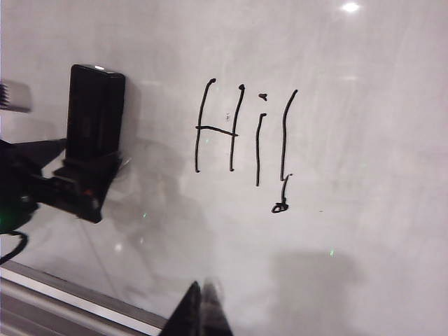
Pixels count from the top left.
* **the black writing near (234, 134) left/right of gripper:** right
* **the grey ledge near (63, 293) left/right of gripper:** left
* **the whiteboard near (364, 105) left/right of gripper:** right
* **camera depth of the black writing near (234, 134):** 31.4 cm
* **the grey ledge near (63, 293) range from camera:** 44.6 cm
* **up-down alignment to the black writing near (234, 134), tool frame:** down: 5.5 cm
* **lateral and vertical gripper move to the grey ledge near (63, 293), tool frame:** left: 22.6 cm and down: 30.2 cm
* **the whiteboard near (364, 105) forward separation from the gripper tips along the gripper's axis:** 19.8 cm
